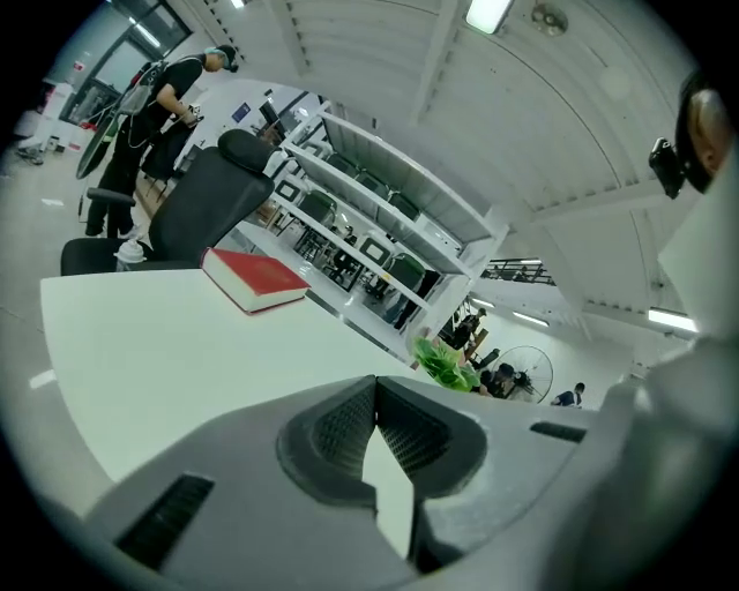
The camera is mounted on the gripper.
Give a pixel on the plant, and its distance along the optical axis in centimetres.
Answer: 445,363, 33.1 centimetres
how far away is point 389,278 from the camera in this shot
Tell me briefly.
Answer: 122.6 centimetres or so.
